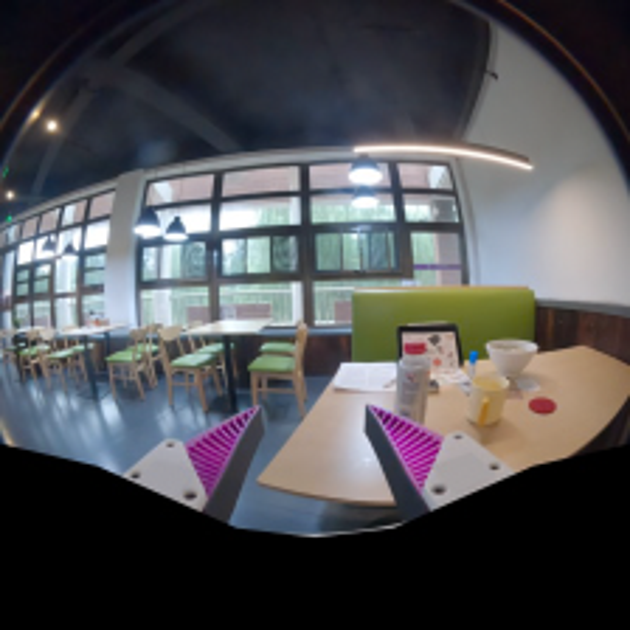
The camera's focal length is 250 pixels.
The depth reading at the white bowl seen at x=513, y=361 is 0.52 m.
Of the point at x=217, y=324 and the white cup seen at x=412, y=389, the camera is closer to the white cup seen at x=412, y=389.
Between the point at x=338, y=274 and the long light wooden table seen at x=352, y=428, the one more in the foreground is the long light wooden table seen at x=352, y=428.
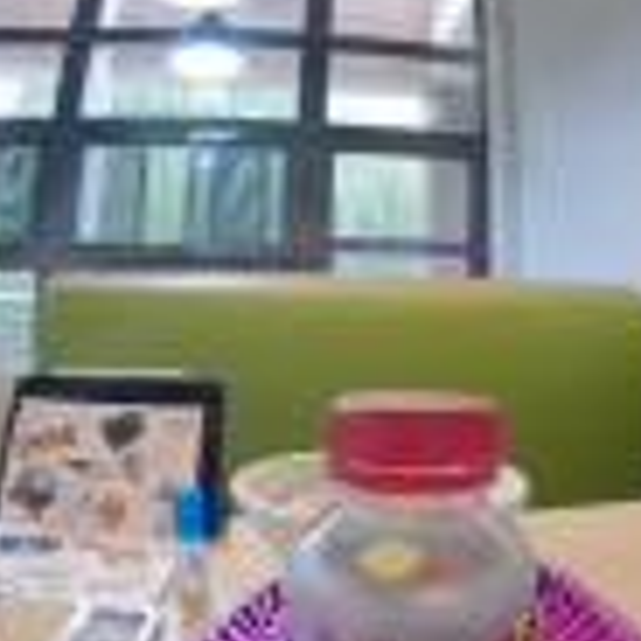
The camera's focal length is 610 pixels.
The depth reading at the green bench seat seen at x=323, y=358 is 1.19 m.
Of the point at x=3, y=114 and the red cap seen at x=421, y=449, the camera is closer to the red cap seen at x=421, y=449.
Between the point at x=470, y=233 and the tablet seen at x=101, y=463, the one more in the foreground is the tablet seen at x=101, y=463.
